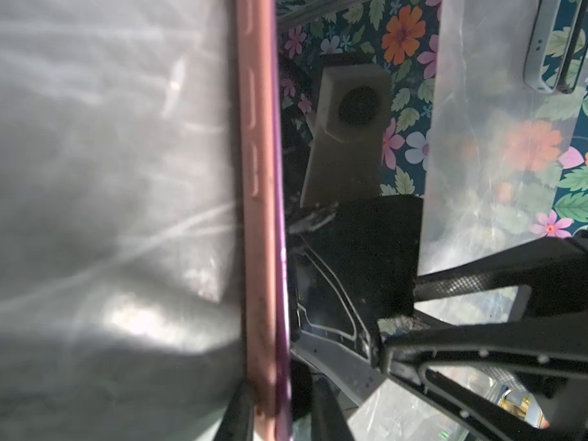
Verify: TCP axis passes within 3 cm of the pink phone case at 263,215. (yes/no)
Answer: No
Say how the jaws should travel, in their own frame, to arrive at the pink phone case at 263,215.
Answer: 0.5 cm left, 5.3 cm up, 0.8 cm forward
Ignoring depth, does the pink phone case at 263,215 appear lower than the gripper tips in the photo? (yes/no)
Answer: No
